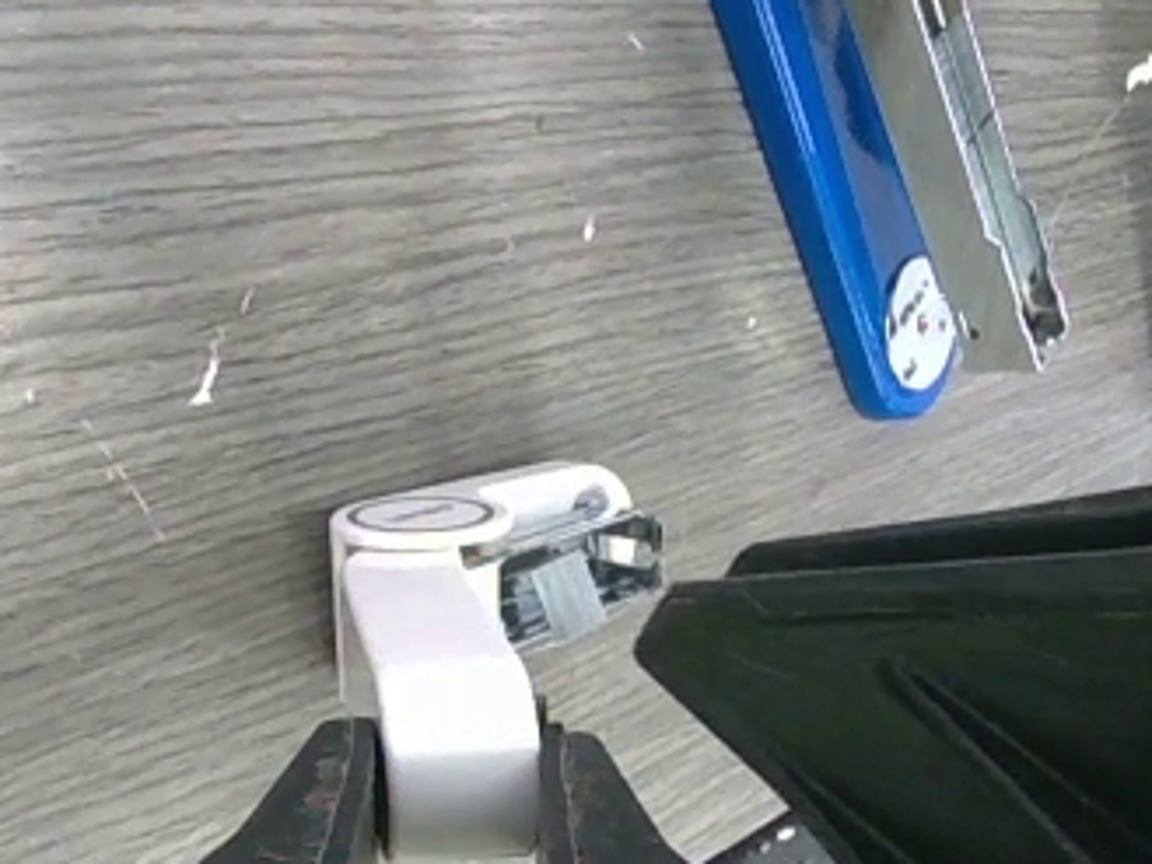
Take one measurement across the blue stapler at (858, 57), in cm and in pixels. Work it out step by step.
Actual size ≈ 4.0 cm
Edge pixels: (747, 97), (969, 19)
Size in the image = √((969 - 747)² + (97 - 19)²) = 235 px
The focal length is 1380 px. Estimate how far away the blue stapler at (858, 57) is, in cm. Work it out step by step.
Depth = focal length · actual size / size in the image = 1380 · 4.0 / 235 = 23.5 cm
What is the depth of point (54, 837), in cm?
18.0
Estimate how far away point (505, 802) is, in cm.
13.6
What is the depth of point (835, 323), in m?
0.28
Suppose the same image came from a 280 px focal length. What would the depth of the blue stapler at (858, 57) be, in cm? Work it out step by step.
Depth = focal length · actual size / size in the image = 280 · 4.0 / 235 = 4.8 cm
